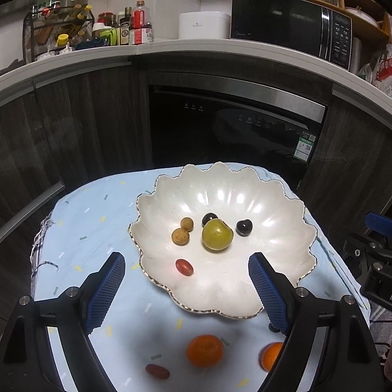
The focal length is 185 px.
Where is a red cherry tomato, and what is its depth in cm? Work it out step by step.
Position in the image: (184, 267)
Opposite edges: (176, 260), (191, 275)
Apparent size = sqrt((191 - 176)^2 + (275 - 260)^2) = 21 px
Real size: about 3.0 cm
Depth = focal length * real size / apparent size = 185 * 3.0 / 21 = 26.4 cm
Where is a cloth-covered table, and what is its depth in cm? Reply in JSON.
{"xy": [83, 229], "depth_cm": 31.2}
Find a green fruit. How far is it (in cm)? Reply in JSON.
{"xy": [217, 234], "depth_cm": 26.4}
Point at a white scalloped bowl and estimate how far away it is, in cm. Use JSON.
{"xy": [279, 210], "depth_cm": 31.0}
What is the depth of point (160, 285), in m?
0.19
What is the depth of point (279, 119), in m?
0.42
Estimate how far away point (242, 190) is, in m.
0.35
